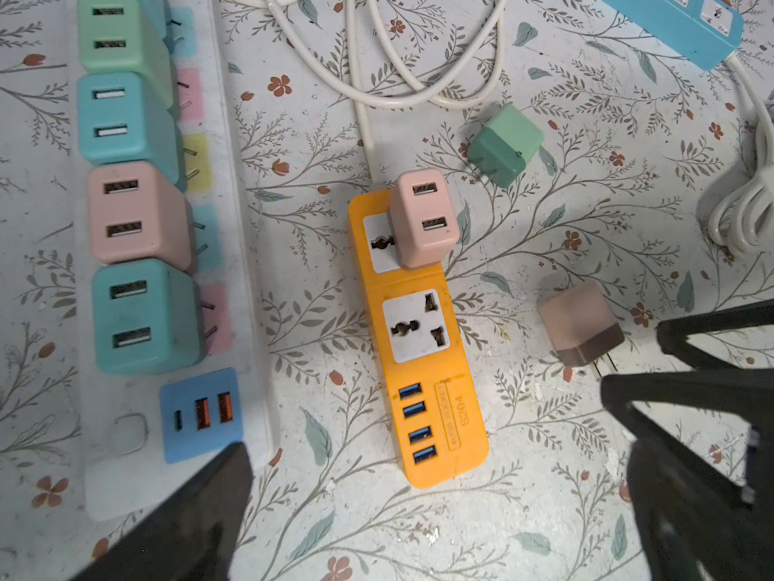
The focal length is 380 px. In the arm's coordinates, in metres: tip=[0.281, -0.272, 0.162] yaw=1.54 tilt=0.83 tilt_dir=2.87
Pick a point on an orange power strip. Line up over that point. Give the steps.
Orange power strip: pixel (439, 430)
Where the gripper would land: (375, 416)
Gap right in the image ≈ 0.032 m
Gap up in the image ≈ -0.005 m
Image right, in the arm's axes = (cos(yaw), sin(yaw)) = (cos(1.54), sin(1.54)) = (0.031, 1.000)
Image up, in the arm's axes = (-sin(yaw), cos(yaw)) = (-1.000, 0.031)
Move = gap right × image right + gap up × image up = 0.032 × (0.031, 1.000) + (-0.005) × (-1.000, 0.031) = (0.006, 0.032) m
New position = tip + move = (0.281, -0.272) + (0.006, 0.032) = (0.287, -0.240) m
Distance to move = √(0.006² + 0.032²) = 0.033 m
Lined up before the move (within 0.02 m)? 0.033 ≥ 0.02, so no
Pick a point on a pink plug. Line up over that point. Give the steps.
Pink plug: pixel (421, 207)
Where the gripper would land: (375, 416)
Gap right in the image ≈ 0.010 m
Gap up in the image ≈ 0.096 m
Image right, in the arm's axes = (cos(yaw), sin(yaw)) = (cos(1.54), sin(1.54)) = (0.031, 1.000)
Image up, in the arm's axes = (-sin(yaw), cos(yaw)) = (-1.000, 0.031)
Move = gap right × image right + gap up × image up = 0.010 × (0.031, 1.000) + 0.096 × (-1.000, 0.031) = (-0.096, 0.013) m
New position = tip + move = (0.281, -0.272) + (-0.096, 0.013) = (0.185, -0.259) m
Distance to move = √((-0.096)² + 0.013²) = 0.097 m
Lined up before the move (within 0.02 m)? 0.097 ≥ 0.02, so no
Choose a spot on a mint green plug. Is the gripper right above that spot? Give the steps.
Mint green plug: pixel (503, 148)
Where the gripper would land: (375, 416)
Gap right in the image ≈ 0.080 m
Gap up in the image ≈ 0.168 m
Image right, in the arm's axes = (cos(yaw), sin(yaw)) = (cos(1.54), sin(1.54)) = (0.031, 1.000)
Image up, in the arm's axes = (-sin(yaw), cos(yaw)) = (-1.000, 0.031)
Move = gap right × image right + gap up × image up = 0.080 × (0.031, 1.000) + 0.168 × (-1.000, 0.031) = (-0.166, 0.085) m
New position = tip + move = (0.281, -0.272) + (-0.166, 0.085) = (0.115, -0.187) m
Distance to move = √((-0.166)² + 0.085²) = 0.186 m
Lined up (within 0.02 m)? 0.186 ≥ 0.02, so no
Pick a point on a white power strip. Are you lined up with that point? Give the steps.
White power strip: pixel (132, 479)
Where the gripper would land: (375, 416)
Gap right in the image ≈ -0.111 m
Gap up in the image ≈ -0.020 m
Image right, in the arm's axes = (cos(yaw), sin(yaw)) = (cos(1.54), sin(1.54)) = (0.031, 1.000)
Image up, in the arm's axes = (-sin(yaw), cos(yaw)) = (-1.000, 0.031)
Move = gap right × image right + gap up × image up = -0.111 × (0.031, 1.000) + (-0.020) × (-1.000, 0.031) = (0.017, -0.112) m
New position = tip + move = (0.281, -0.272) + (0.017, -0.112) = (0.298, -0.384) m
Distance to move = √(0.017² + (-0.112)²) = 0.113 m
Lined up (within 0.02 m)? 0.113 ≥ 0.02, so no
